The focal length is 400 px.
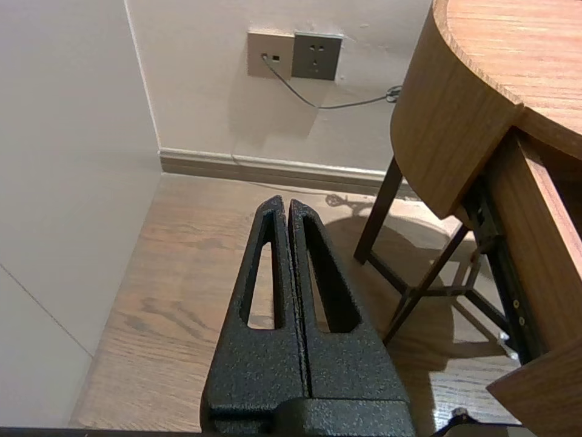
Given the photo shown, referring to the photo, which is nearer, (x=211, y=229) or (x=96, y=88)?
(x=96, y=88)

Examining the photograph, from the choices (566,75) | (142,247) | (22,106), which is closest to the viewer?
(566,75)

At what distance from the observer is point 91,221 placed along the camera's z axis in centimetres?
61.7

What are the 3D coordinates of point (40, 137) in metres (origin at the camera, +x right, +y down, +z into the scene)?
(-0.318, -0.103, 0.476)

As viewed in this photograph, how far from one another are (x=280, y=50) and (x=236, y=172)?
0.31 meters

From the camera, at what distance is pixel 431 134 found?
40.1cm

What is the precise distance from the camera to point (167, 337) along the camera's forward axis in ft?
2.26

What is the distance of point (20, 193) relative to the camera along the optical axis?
448 mm

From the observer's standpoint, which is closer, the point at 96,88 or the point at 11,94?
the point at 11,94

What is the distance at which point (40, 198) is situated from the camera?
0.49 metres

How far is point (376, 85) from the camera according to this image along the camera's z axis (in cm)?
75.1

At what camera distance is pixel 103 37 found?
23.71 inches

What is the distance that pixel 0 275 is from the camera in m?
0.43

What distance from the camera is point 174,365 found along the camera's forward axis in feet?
2.16

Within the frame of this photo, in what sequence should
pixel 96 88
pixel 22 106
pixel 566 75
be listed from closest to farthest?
pixel 566 75, pixel 22 106, pixel 96 88

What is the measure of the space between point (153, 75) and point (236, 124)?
0.19m

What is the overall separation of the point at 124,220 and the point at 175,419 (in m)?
0.37

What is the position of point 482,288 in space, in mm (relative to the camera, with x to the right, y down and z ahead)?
(376, 139, 819)

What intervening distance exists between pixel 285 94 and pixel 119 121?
0.32m

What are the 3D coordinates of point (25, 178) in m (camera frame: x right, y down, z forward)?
(-0.326, -0.049, 0.455)

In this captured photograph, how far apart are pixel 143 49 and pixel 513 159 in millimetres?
651

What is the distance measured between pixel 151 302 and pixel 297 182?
429 mm

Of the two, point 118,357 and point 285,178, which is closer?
point 118,357
